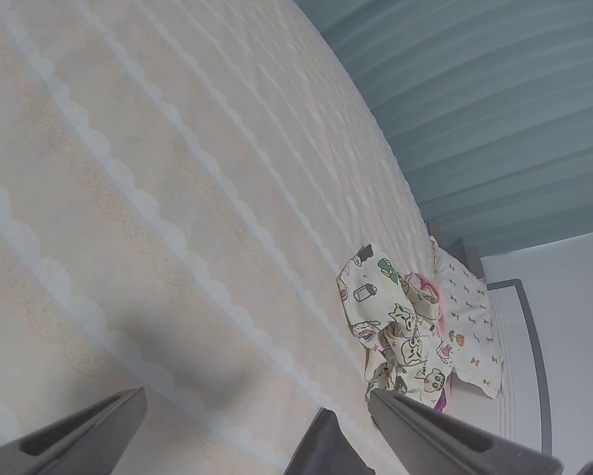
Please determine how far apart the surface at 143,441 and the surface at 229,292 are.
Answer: around 122 mm
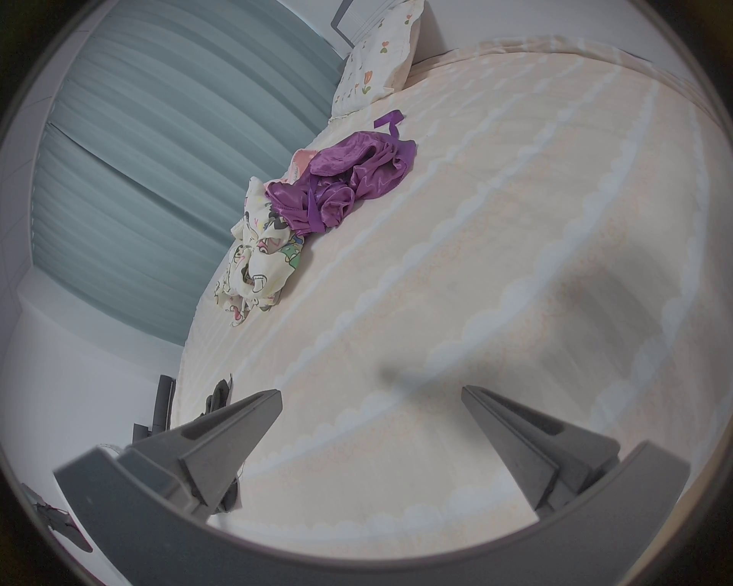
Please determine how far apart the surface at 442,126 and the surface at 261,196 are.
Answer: around 283 mm
